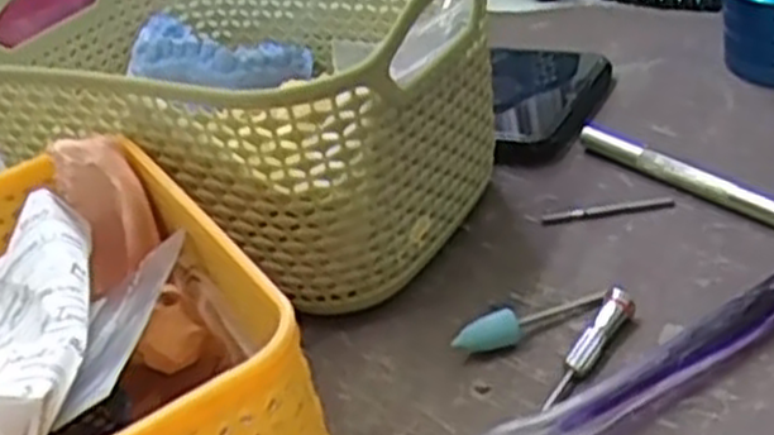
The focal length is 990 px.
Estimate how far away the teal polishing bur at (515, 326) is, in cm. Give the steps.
Edges: (451, 343), (601, 302)
True size ≈ 4.5 cm
Size in the image = √((601 - 451)² + (343 - 302)²) = 156 px
Depth = focal length × true size / size in the image = 990 × 4.5 / 156 = 28.6 cm
